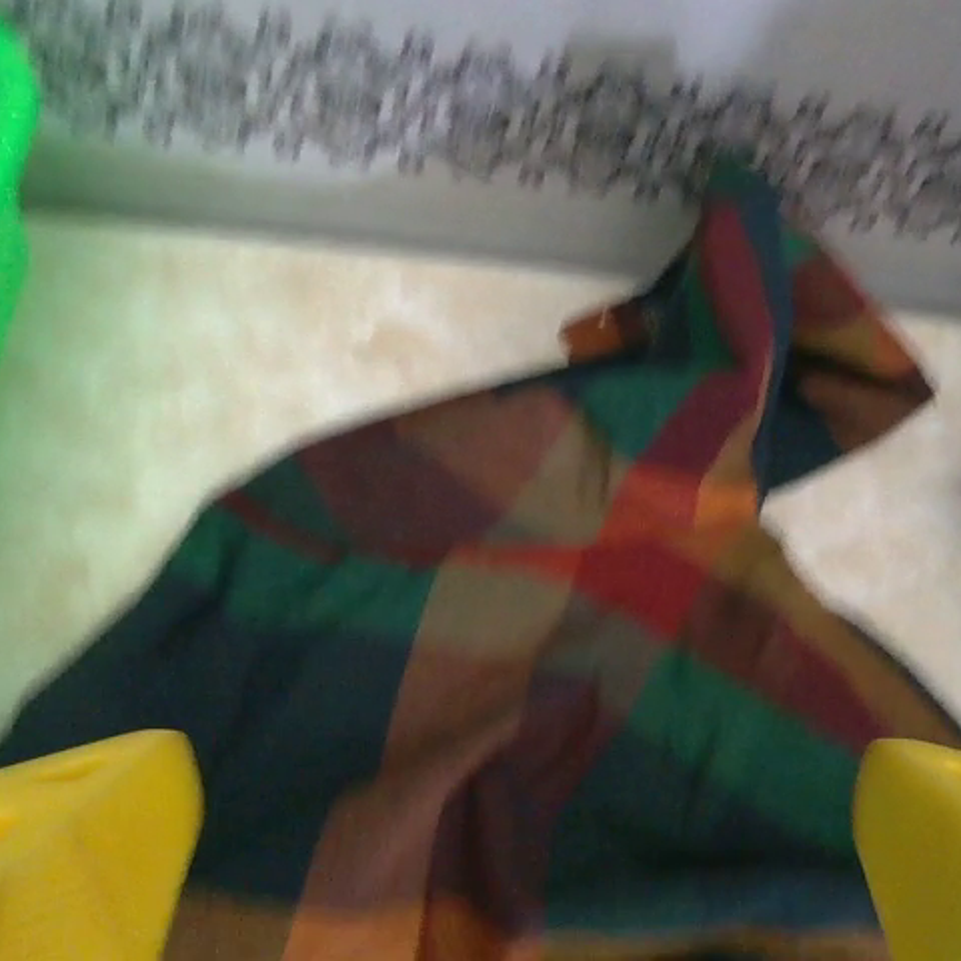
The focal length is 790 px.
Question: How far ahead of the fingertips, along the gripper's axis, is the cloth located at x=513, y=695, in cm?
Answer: 16.1 centimetres from the fingertips.

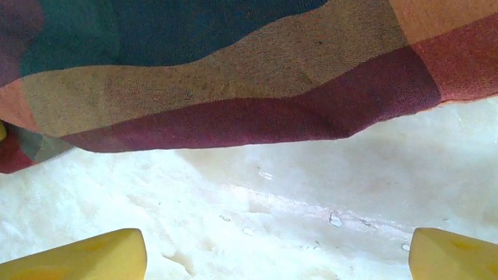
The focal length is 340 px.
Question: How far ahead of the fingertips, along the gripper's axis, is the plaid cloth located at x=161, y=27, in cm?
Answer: 10.8 centimetres from the fingertips.

